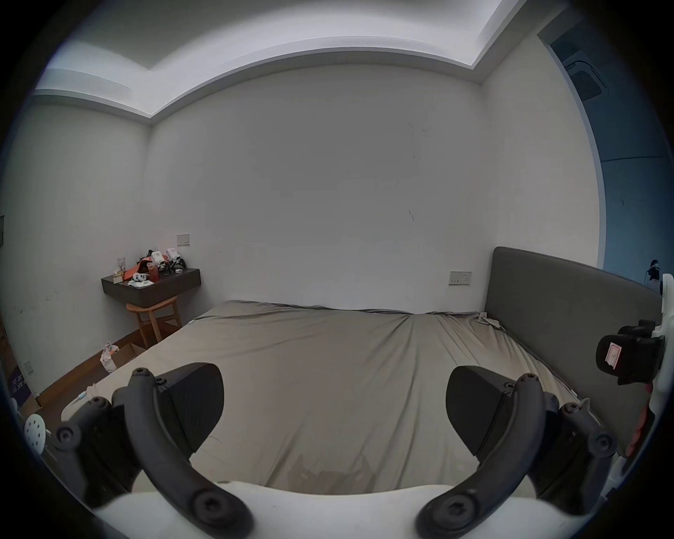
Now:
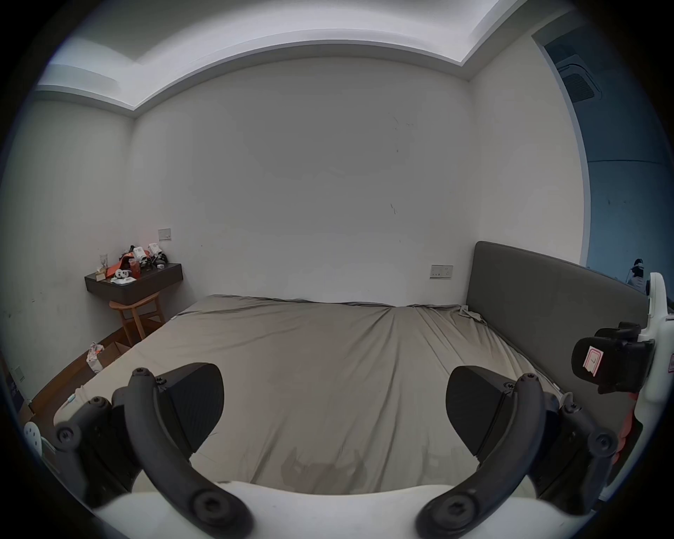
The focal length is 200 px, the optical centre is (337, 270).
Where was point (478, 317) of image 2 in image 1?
[497, 324]
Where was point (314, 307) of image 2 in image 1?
[332, 314]
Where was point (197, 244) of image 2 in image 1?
[215, 250]
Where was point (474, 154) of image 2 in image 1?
[489, 158]
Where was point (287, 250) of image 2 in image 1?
[306, 257]
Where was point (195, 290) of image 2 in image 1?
[213, 295]
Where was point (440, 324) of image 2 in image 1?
[459, 331]
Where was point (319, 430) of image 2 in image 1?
[336, 437]
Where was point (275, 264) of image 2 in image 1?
[294, 271]
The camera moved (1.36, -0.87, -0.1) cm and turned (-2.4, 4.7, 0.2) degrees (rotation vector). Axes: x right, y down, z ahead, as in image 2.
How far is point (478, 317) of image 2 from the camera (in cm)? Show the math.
Same point in image 1: (497, 324)
Lens distortion: too large to triangulate
Depth by eye ~ 108.9 cm
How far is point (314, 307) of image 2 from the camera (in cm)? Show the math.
Same point in image 1: (332, 314)
Lens distortion: small
Corrected for the turn = (332, 314) rotated by (2.4, -4.7, -0.2) degrees = (316, 306)
Parallax in x = 316 - 314 = 2 px, too small to triangulate
Depth by eye ~ 128.6 cm
